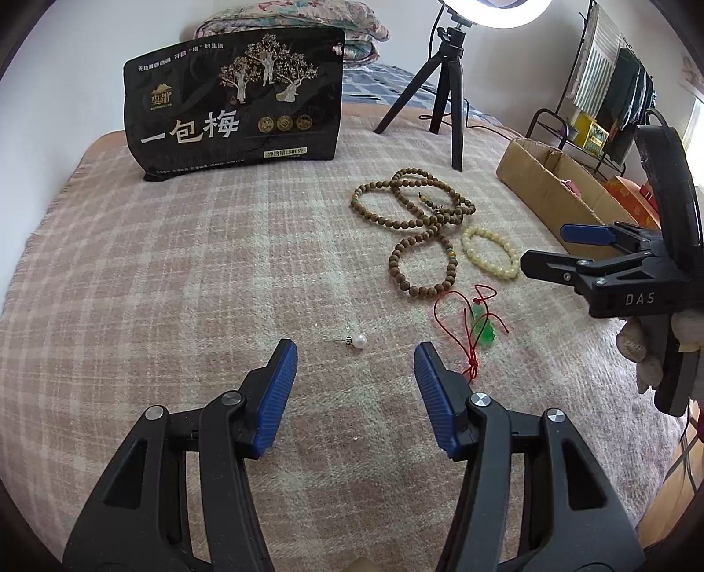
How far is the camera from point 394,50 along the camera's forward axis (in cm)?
115.7

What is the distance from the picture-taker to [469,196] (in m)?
0.271

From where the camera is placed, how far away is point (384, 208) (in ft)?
0.765

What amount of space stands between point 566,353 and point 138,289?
1.069 ft

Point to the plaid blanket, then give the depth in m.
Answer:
(176,273), 0.162 m

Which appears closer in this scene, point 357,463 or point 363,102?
point 357,463

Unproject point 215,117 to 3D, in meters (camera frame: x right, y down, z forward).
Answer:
(-0.139, -0.162, 0.214)

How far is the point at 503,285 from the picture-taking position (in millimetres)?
194

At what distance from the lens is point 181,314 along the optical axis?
0.144 m

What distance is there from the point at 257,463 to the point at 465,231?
23.3cm

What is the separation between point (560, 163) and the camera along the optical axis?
0.332 metres

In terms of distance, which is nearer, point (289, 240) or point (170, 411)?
point (170, 411)

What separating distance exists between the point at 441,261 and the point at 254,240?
14.2 cm

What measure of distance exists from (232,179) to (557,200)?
35.2cm

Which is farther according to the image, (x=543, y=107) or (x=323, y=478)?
(x=543, y=107)

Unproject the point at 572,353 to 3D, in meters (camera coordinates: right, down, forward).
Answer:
(0.178, 0.062, 0.160)

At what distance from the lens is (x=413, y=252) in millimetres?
203

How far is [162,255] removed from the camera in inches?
6.66
